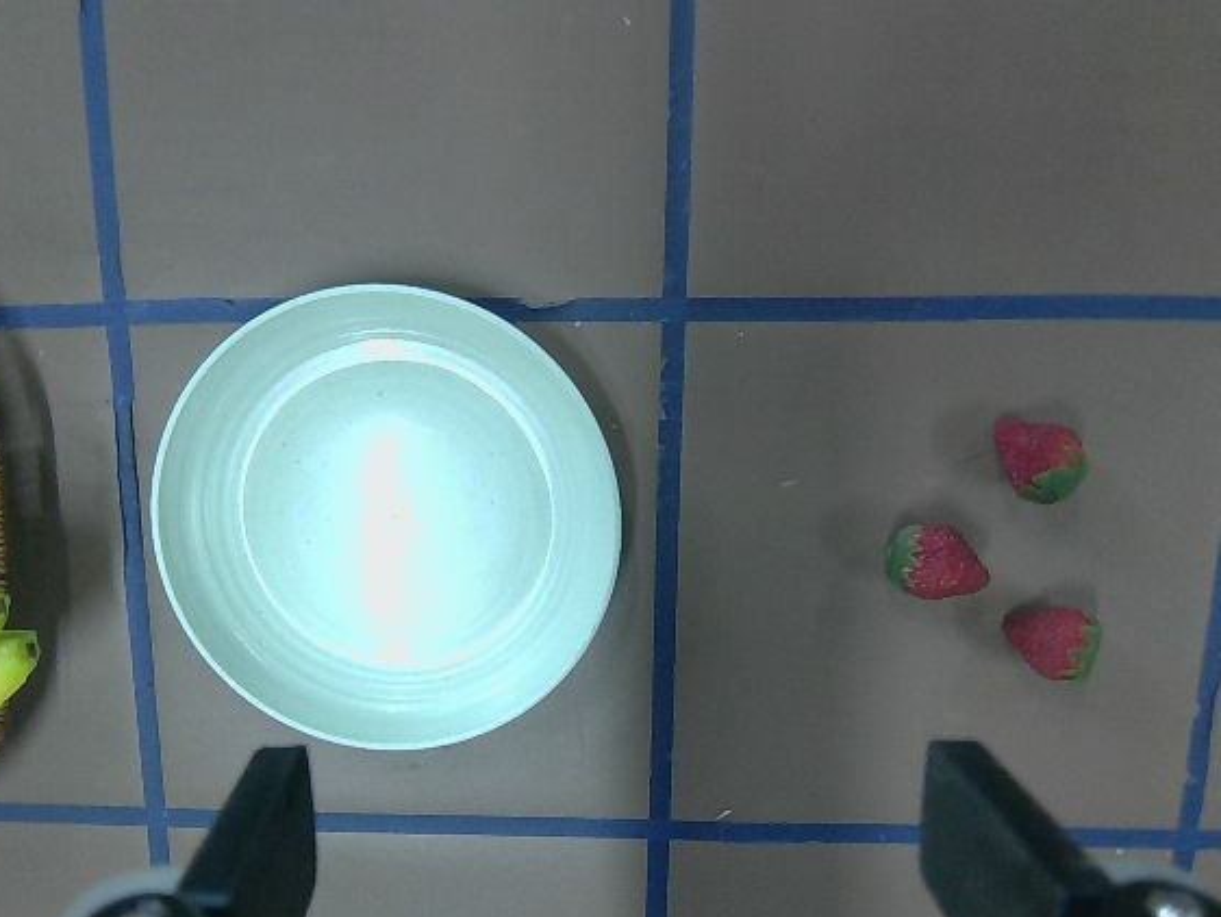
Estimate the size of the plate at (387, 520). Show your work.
Actual size ≈ 19.4 cm
Edge pixels: (153, 517), (620, 517)
Apparent size = 620 - 153 = 467 px
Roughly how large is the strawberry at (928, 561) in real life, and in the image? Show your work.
Actual size ≈ 3.6 cm
Edge pixels: (887, 561), (980, 561)
Apparent size = 980 - 887 = 93 px
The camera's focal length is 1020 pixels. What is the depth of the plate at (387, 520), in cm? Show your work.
Depth = focal length * actual size / apparent size = 1020 * 19.4 / 467 = 42.4 cm
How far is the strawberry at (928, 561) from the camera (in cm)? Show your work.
Depth = focal length * actual size / apparent size = 1020 * 3.6 / 93 = 39.5 cm
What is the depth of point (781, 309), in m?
0.417
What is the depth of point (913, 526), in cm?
42.0
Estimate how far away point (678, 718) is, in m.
0.455
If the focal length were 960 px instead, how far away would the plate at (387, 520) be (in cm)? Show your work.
Depth = focal length * actual size / apparent size = 960 * 19.4 / 467 = 39.9 cm
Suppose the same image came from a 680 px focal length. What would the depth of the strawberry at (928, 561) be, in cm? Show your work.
Depth = focal length * actual size / apparent size = 680 * 3.6 / 93 = 26.3 cm
